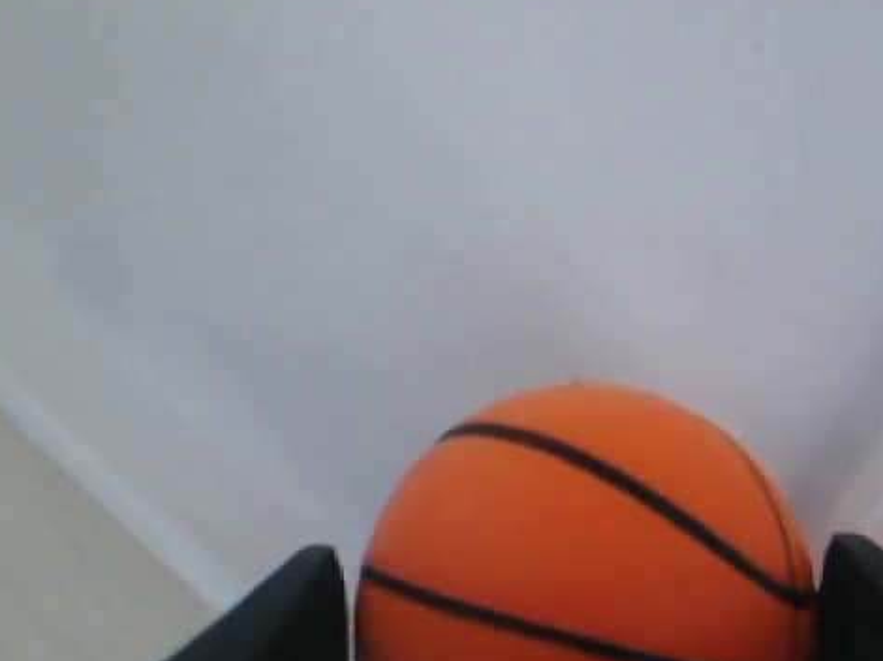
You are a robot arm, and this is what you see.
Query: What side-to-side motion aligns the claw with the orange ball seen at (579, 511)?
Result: 0.2 centimetres to the left
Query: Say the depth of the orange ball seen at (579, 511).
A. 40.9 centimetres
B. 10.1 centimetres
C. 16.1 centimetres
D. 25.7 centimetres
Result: B
